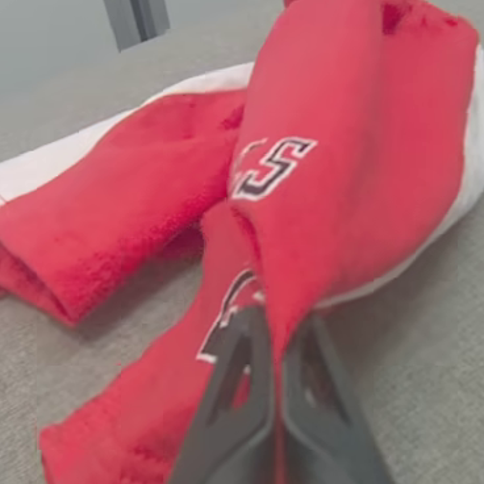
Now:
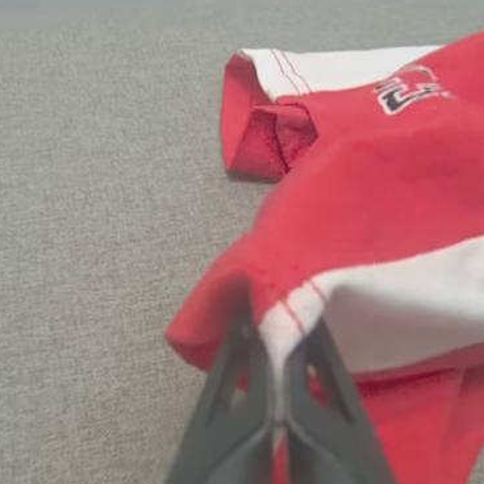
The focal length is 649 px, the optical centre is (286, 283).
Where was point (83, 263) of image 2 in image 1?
out of view
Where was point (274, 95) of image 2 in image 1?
out of view
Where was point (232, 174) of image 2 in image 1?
out of view
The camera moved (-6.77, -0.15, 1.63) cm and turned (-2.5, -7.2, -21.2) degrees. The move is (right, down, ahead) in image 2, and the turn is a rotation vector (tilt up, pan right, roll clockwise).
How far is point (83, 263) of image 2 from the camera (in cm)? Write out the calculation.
In image 1: out of view, so can't triangulate
Depth: about 19.8 cm
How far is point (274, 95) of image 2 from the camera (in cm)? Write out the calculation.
In image 1: out of view, so can't triangulate
Depth: about 23.9 cm
